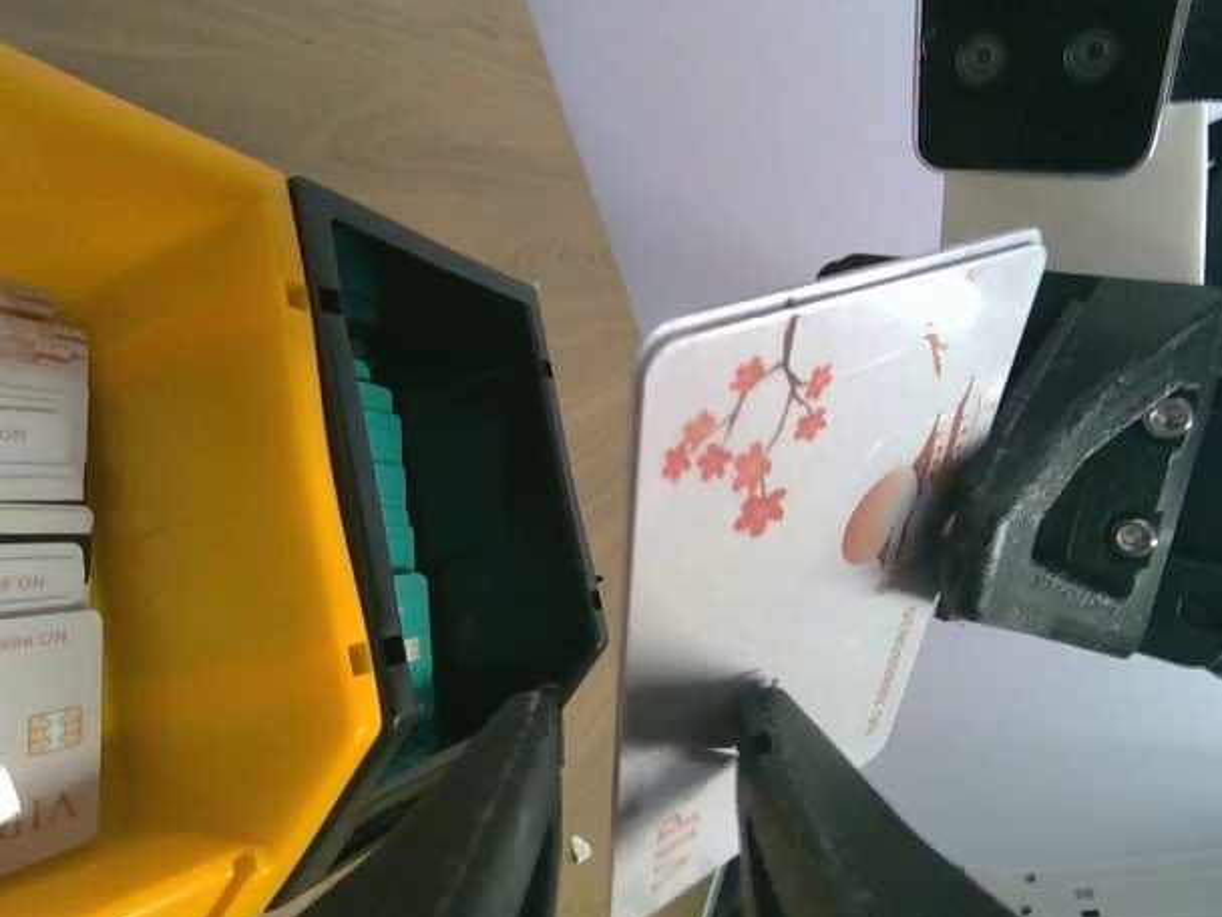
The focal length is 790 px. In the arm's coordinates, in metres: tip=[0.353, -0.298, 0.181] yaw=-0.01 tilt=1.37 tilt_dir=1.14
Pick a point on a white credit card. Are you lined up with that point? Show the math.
White credit card: pixel (804, 487)
Spot straight below the gripper: (646, 737)
Offset right in the picture ~ -0.024 m (measured in the arm's xy plane; from this camera angle, the point appears right of the landing spot)
Offset up in the picture ~ 0.012 m
Picture right, in the arm's axes = (cos(yaw), sin(yaw)) = (cos(-0.01), sin(-0.01)) = (1.000, -0.010)
Picture up, in the arm's axes = (-sin(yaw), cos(yaw)) = (0.010, 1.000)
Move = offset right * picture right + offset up * picture up = -0.024 * (1.000, -0.010) + 0.012 * (0.010, 1.000) = (-0.024, 0.012) m
New position = tip + move = (0.353, -0.298) + (-0.024, 0.012) = (0.329, -0.286) m
Distance to move = sqrt((-0.024)**2 + 0.012**2) = 0.027 m
Lined up (within 0.02 m)? 0.027 >= 0.02, so no
